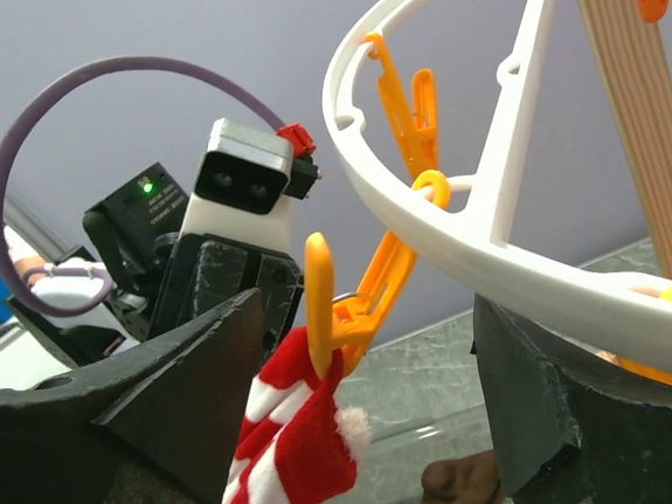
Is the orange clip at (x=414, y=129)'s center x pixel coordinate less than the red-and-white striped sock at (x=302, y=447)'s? no
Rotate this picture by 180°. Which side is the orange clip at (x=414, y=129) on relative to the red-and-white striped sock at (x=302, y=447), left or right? left
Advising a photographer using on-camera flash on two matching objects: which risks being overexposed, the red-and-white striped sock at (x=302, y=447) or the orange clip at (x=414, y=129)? the red-and-white striped sock
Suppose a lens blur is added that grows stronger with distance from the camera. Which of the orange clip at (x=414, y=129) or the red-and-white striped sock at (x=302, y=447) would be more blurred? the orange clip
